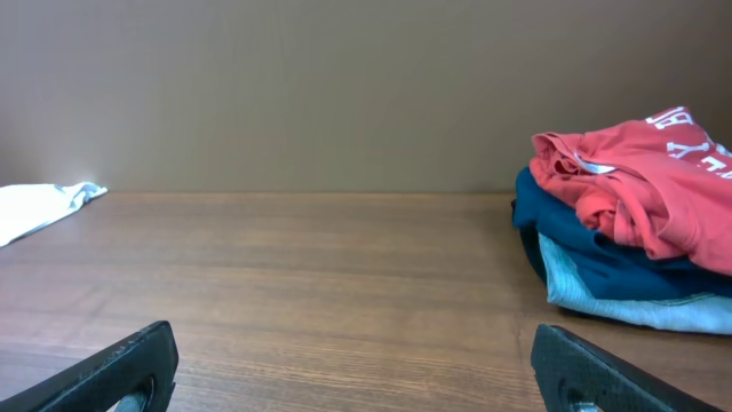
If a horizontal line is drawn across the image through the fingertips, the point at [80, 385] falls below it.
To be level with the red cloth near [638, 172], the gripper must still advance 10 in.
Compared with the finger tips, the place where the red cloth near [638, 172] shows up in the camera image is higher.
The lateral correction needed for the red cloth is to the right.
